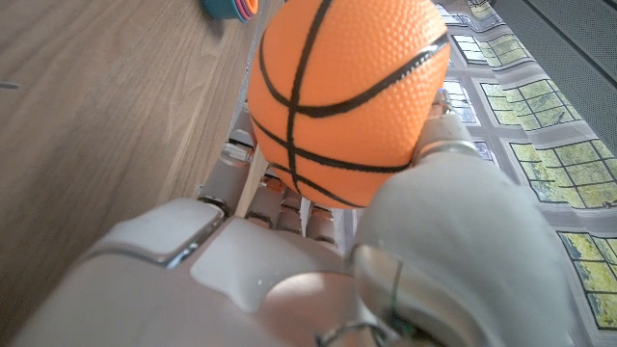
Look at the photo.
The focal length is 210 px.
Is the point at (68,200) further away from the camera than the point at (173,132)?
No

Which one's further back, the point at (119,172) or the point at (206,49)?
Of the point at (119,172) and the point at (206,49), the more remote from the camera is the point at (206,49).

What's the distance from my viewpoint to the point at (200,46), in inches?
From the lens, the point at (200,46) is about 10.6 in away.

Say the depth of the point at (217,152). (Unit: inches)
The point at (217,152) sits 11.7 in from the camera.

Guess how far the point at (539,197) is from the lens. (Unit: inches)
The camera is separated from the point at (539,197) by 19.9 in.

